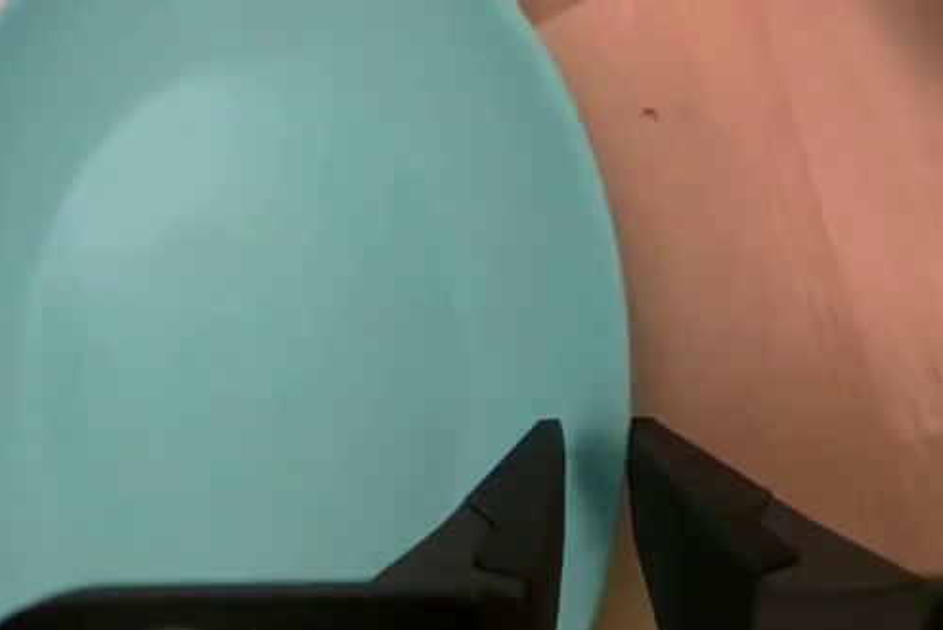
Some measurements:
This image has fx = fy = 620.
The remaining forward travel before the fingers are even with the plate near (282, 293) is 5cm.
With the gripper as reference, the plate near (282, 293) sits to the left.
